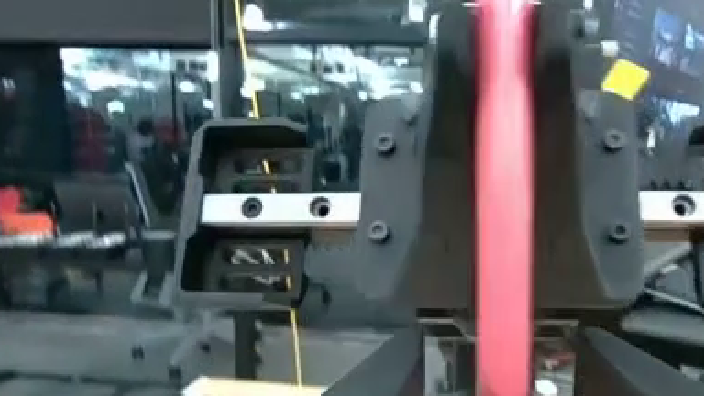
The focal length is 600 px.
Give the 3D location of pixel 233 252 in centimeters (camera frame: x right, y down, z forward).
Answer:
(-3.5, 1.7, 18.7)

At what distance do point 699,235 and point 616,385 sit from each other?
0.318 ft

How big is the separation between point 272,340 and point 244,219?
3104 millimetres

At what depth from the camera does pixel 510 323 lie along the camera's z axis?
94mm

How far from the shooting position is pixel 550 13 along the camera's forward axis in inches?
3.80

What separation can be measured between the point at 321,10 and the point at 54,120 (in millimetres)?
1700

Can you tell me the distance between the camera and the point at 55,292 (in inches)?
151.62

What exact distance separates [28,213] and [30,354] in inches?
44.07

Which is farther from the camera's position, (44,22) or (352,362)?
(44,22)

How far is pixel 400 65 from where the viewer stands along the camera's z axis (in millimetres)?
3552

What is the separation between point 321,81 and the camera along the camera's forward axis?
3646 millimetres

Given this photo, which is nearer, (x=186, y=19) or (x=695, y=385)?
(x=695, y=385)

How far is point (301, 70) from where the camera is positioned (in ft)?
12.017

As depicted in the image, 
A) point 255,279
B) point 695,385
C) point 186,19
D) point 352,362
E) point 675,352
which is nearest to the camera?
point 695,385

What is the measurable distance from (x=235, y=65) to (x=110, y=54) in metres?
0.722

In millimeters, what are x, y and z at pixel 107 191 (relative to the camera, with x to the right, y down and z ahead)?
(-867, -16, 2301)

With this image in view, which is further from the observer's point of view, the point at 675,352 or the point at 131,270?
the point at 131,270

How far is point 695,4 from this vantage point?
0.982 metres

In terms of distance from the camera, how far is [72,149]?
12.536ft

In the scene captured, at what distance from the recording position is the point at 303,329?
3509mm

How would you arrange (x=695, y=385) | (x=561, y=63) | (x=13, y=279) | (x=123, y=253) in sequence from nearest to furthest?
(x=695, y=385), (x=561, y=63), (x=123, y=253), (x=13, y=279)

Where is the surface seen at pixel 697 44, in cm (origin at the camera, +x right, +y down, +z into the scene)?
(62.4, -28.0, 101.5)

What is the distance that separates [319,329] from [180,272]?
134.30 inches
